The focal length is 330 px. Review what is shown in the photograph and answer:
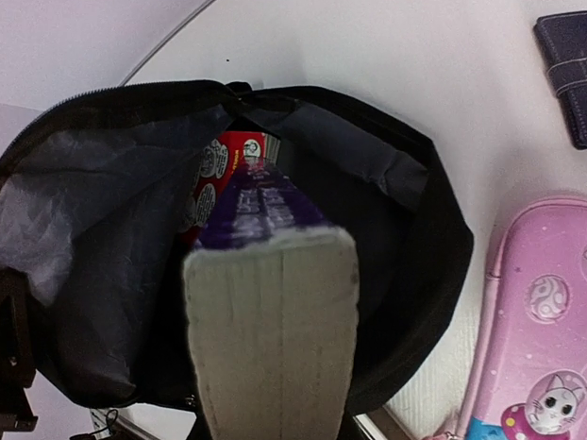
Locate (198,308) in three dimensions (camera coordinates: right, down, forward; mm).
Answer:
(-13, 12, 44)

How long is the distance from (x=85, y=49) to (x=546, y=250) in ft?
2.49

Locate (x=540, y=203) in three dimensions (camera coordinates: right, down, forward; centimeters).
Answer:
(15.8, -1.1, 16.7)

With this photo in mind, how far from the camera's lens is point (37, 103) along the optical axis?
2.039 feet

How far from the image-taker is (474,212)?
21.8cm

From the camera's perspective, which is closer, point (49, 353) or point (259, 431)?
point (259, 431)

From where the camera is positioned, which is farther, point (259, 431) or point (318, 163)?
point (318, 163)

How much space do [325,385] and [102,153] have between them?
161 mm

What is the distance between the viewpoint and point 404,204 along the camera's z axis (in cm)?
23.7

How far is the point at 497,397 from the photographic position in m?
0.17

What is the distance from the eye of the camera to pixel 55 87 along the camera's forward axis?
58.5 cm

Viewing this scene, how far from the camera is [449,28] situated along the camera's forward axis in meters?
0.23

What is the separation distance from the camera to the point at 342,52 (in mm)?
288

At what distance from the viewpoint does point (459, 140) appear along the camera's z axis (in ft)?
0.74

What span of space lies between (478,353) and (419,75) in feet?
0.73

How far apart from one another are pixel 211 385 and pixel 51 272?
18.3cm

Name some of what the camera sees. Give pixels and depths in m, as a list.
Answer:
- book [272,324]: 0.046 m

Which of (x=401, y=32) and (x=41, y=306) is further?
(x=401, y=32)
